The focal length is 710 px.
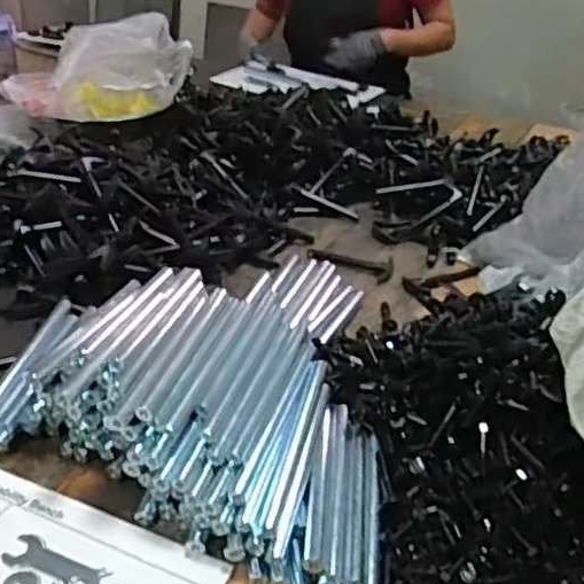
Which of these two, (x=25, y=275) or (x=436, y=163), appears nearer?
(x=25, y=275)

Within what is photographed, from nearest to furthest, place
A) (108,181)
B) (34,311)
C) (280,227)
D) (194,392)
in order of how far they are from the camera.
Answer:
1. (194,392)
2. (34,311)
3. (108,181)
4. (280,227)

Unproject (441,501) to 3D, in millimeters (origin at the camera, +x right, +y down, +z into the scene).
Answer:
(122, 172, 588)

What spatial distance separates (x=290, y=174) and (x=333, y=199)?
0.289ft

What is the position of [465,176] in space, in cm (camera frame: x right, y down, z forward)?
(28.8, -19.3, 119.1)

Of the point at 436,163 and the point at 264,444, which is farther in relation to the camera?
the point at 436,163

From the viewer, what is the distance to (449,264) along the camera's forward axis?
102.9 centimetres

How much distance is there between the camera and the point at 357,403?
659 mm

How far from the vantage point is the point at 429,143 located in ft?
4.161

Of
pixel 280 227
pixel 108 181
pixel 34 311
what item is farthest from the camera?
pixel 280 227

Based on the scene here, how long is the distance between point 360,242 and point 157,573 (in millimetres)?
661

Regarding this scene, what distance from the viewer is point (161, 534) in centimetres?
58.1

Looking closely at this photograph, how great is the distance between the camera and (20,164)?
0.971 meters

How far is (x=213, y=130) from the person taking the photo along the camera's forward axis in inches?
49.59

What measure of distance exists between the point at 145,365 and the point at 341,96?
55.33 inches

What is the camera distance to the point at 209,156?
1177 millimetres

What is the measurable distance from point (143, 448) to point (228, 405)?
0.078 meters

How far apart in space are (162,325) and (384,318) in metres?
0.336

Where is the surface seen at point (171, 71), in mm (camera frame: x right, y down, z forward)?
(-211, -385, 1243)

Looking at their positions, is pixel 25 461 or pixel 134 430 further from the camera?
pixel 25 461

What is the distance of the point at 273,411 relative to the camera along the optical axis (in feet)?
2.002

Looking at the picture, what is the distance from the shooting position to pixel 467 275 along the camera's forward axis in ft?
3.190

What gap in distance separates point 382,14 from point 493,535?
6.107 ft
